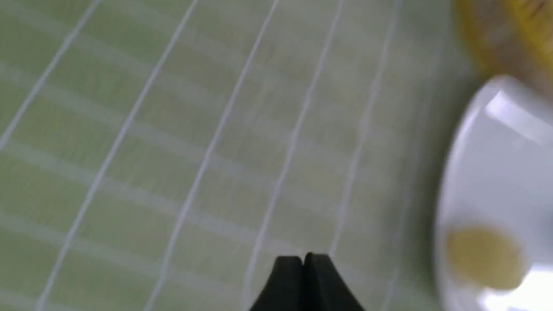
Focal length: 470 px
The picture puts the surface at (x=142, y=82) at a depth of 0.295 metres.
The z-distance from the camera to the plate seen at (x=518, y=155) is 0.416 metres.
Between the surface at (x=351, y=243) and the plate seen at (x=518, y=155), the distance is 0.193 metres.
Behind the surface at (x=32, y=293), at a greater camera distance, sits the surface at (x=231, y=188), by 0.065 metres.
